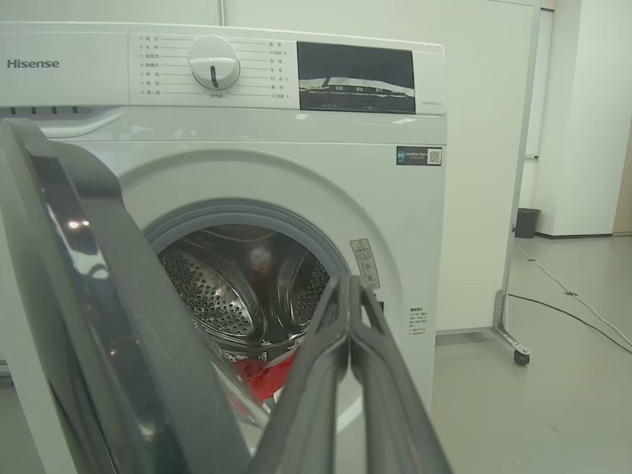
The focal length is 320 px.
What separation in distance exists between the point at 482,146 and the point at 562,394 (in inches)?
32.91

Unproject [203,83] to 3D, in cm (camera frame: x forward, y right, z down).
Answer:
(38.8, -12.7, -17.5)

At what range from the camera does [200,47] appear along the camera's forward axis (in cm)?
38.6

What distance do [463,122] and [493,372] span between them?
2.795 ft

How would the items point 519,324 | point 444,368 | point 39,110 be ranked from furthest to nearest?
point 519,324 → point 444,368 → point 39,110

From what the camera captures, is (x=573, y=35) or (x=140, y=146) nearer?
(x=140, y=146)

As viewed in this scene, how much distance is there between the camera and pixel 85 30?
0.38 metres

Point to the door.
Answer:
(97, 295)

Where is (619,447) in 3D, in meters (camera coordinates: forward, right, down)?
(0.676, 0.764, 0.536)

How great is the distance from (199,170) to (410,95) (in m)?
0.29

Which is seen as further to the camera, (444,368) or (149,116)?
(444,368)

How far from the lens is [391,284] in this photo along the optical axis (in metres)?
0.47

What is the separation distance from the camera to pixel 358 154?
0.42 m

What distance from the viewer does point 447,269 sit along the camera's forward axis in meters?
1.11

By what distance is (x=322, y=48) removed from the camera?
1.304 ft

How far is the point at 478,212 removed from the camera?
1076mm

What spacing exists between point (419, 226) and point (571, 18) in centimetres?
365.8

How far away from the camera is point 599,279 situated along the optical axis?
72.87 inches
